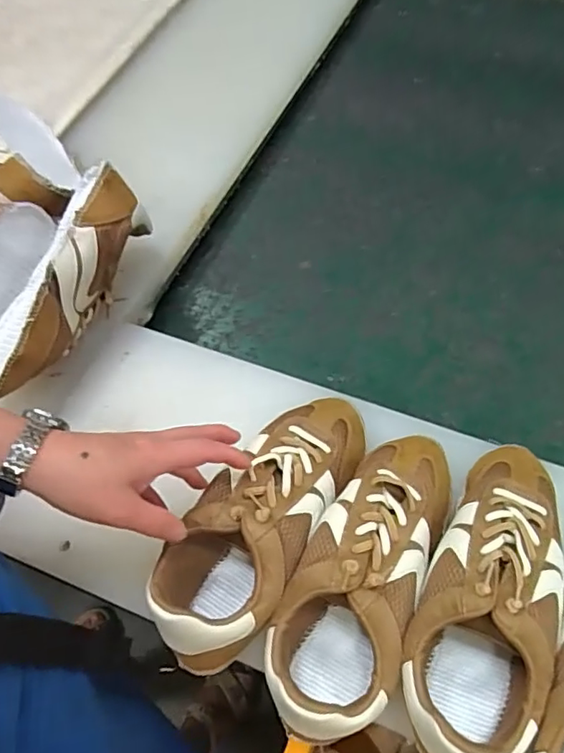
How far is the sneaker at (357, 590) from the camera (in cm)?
40.7
